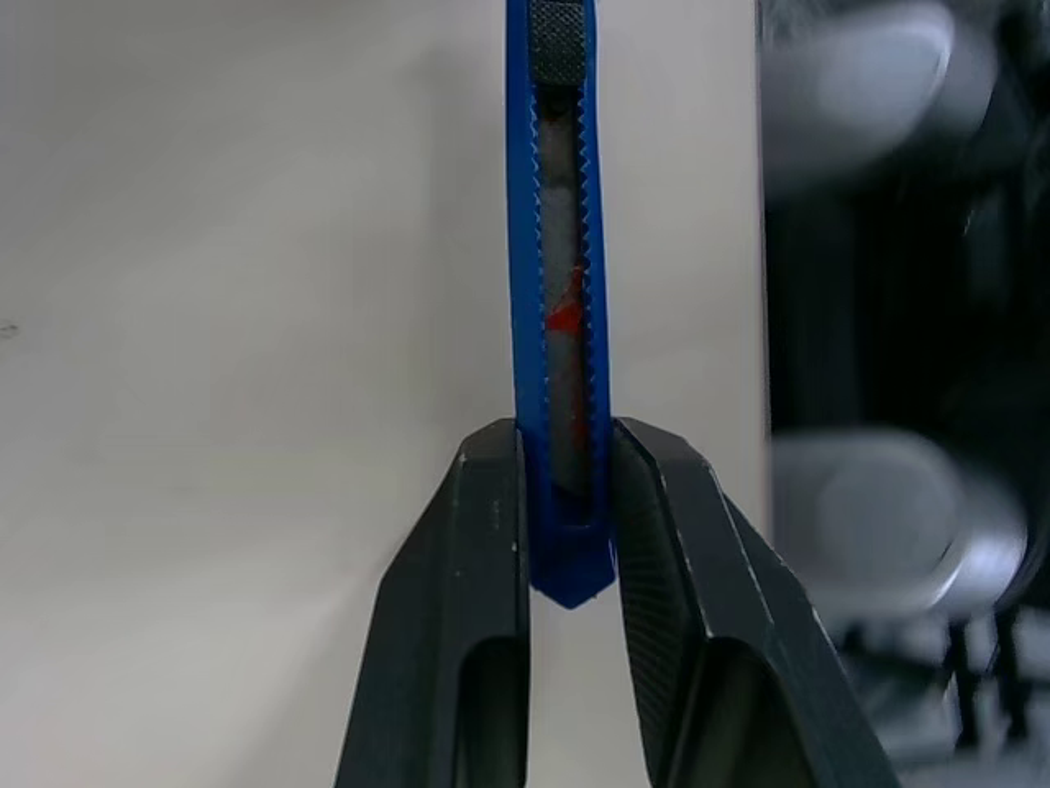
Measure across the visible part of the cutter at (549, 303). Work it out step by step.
Actual size ≈ 1.3 cm
Opposite edges: (510, 305), (604, 302)
Size in the image = √((604 - 510)² + (305 - 302)²) = 94 px
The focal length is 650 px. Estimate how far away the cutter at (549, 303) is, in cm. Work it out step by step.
Depth = focal length × actual size / size in the image = 650 × 1.3 / 94 = 9.0 cm
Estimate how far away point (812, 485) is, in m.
0.308
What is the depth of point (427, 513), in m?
0.072
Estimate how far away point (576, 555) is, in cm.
9.0
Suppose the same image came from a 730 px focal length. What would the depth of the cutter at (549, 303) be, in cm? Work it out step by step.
Depth = focal length × actual size / size in the image = 730 × 1.3 / 94 = 10.1 cm
